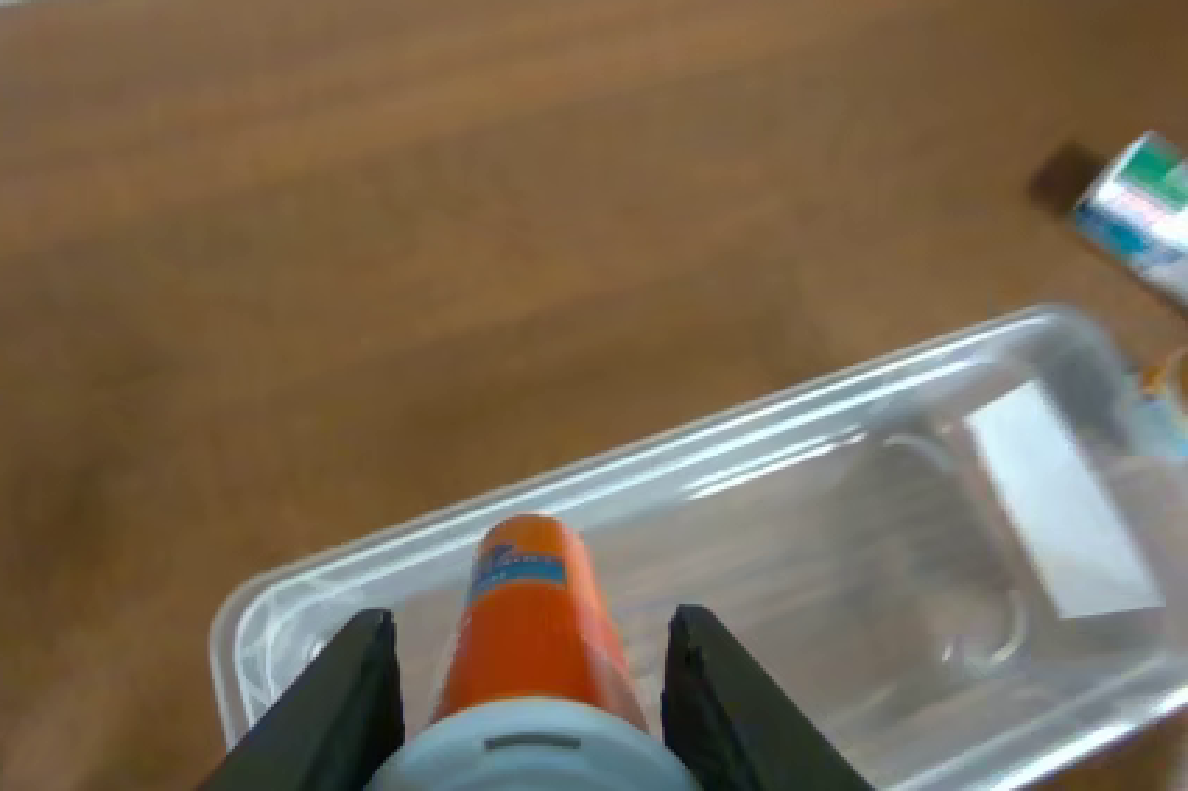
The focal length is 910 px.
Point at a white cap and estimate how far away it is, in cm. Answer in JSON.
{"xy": [529, 767], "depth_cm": 7.0}
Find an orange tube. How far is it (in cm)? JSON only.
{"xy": [535, 649], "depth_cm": 8.8}
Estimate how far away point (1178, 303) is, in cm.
45.2
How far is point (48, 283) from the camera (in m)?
0.41
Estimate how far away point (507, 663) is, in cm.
8.5
